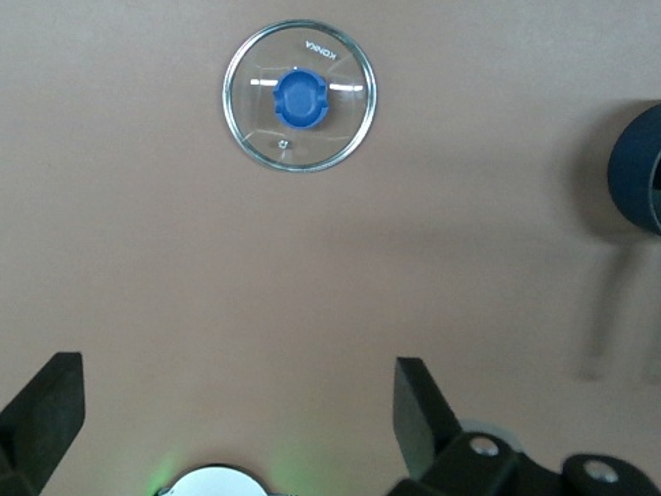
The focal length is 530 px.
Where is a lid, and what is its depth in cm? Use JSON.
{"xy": [300, 93], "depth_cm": 54.8}
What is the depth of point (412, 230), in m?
0.635
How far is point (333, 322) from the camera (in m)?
0.662
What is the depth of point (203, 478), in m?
0.693
